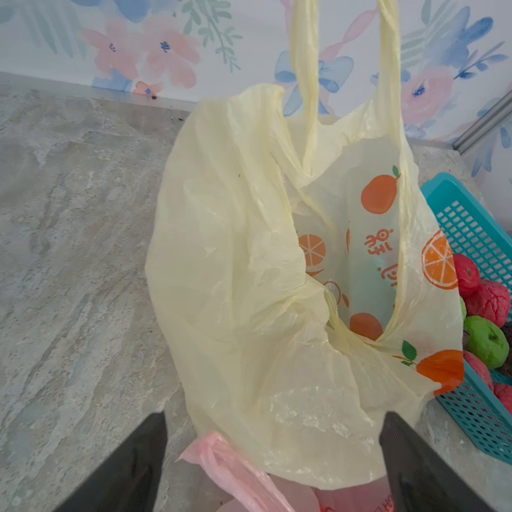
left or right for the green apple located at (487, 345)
Right
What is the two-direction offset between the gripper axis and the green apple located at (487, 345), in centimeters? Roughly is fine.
29cm to the right / 19cm down
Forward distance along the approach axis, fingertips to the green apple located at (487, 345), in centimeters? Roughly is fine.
24cm
